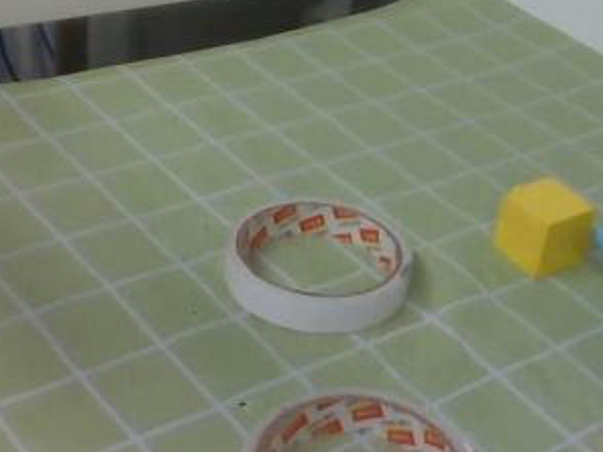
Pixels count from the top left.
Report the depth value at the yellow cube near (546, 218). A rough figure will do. approximately 64cm
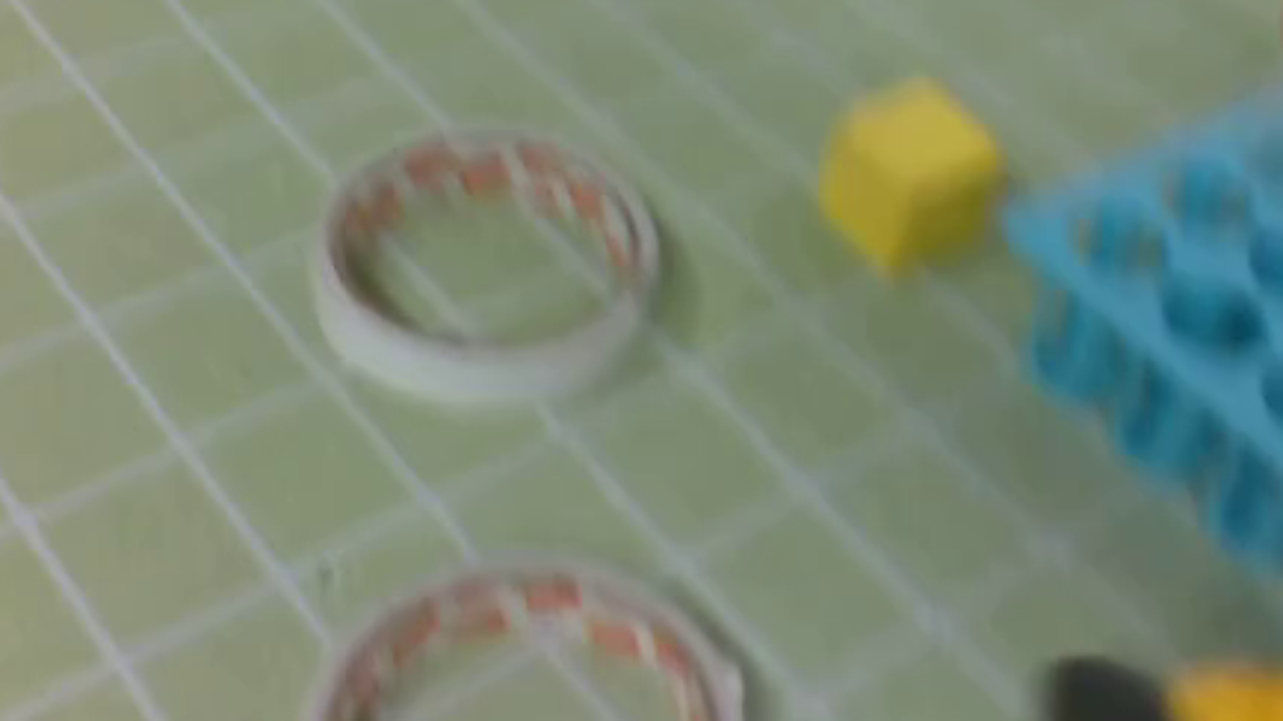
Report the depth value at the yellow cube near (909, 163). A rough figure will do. approximately 52cm
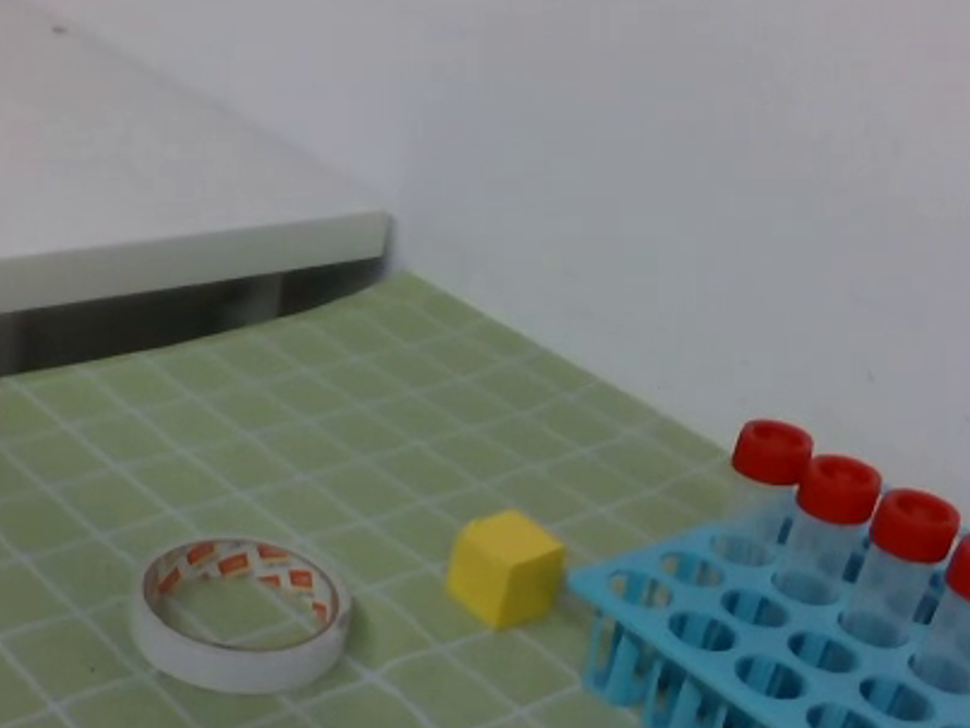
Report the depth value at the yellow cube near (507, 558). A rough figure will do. approximately 64cm
